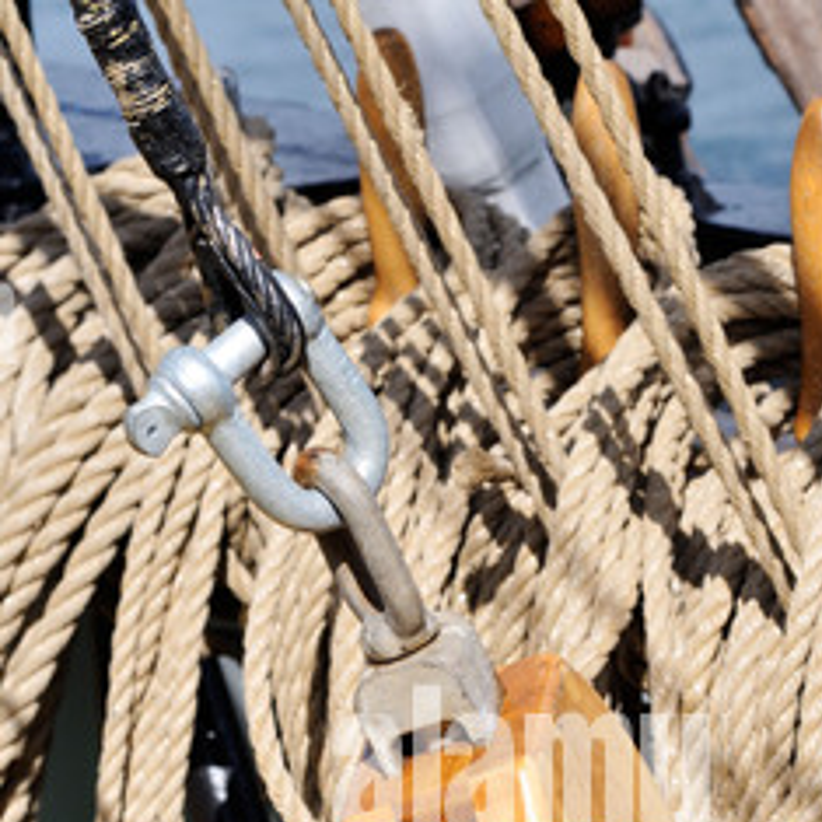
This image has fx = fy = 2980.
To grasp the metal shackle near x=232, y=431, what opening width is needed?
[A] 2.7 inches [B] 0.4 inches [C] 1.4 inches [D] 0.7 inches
A

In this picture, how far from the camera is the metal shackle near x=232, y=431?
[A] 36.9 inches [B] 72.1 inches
A

